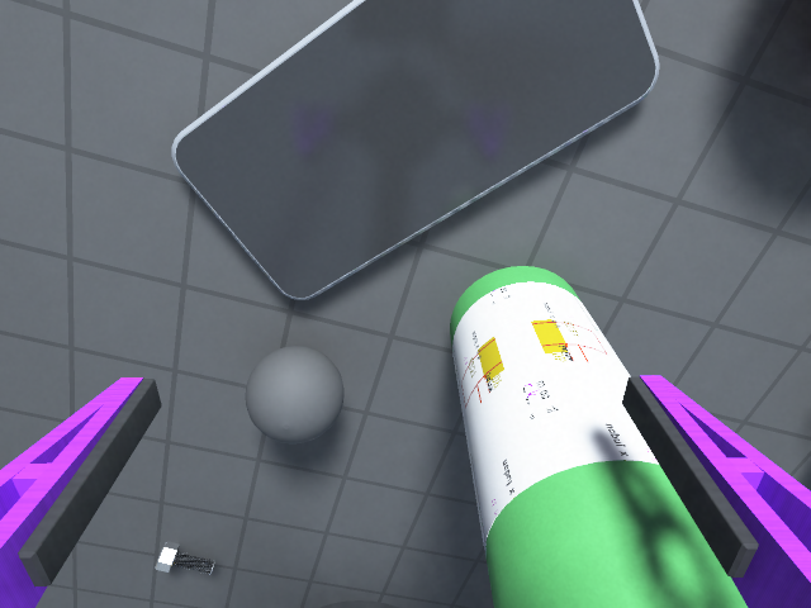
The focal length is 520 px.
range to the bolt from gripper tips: 24.9 cm
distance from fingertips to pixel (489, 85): 11.5 cm
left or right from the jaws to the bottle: right
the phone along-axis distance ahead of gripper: 10.0 cm
